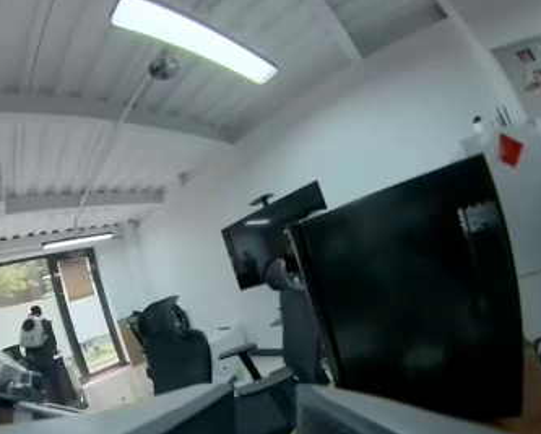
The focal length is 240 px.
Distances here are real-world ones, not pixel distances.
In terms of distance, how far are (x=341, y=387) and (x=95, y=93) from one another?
2.52 metres

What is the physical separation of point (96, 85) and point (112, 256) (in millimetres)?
3766

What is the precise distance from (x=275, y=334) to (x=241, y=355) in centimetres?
148.6

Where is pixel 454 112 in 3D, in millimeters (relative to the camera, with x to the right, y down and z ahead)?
(1390, -857, 1630)

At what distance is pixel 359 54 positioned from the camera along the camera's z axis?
6.752 feet

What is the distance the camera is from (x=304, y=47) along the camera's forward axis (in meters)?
2.00

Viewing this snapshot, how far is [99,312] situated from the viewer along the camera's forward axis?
399.6cm

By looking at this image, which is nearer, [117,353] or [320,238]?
[320,238]

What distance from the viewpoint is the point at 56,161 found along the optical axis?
2.20 m

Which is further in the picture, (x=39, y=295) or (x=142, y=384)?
(x=39, y=295)

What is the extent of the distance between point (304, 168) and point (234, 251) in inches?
42.92

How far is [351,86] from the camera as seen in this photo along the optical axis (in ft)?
7.05

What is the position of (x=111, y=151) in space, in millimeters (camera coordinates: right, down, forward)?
(-1784, -804, 2516)

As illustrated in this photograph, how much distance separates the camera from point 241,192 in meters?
2.93

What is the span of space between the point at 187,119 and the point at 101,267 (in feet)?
11.68

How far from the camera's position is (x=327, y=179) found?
2.29m

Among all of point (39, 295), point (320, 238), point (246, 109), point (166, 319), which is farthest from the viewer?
point (39, 295)

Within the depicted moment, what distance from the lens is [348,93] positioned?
2168 mm

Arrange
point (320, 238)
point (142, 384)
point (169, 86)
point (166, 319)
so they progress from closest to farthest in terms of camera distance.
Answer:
point (320, 238), point (166, 319), point (169, 86), point (142, 384)

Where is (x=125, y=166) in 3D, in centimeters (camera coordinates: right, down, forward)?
(-183.1, -70.5, 290.0)

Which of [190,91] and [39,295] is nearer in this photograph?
[190,91]

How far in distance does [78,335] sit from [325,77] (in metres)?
5.61

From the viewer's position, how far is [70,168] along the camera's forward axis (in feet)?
7.95
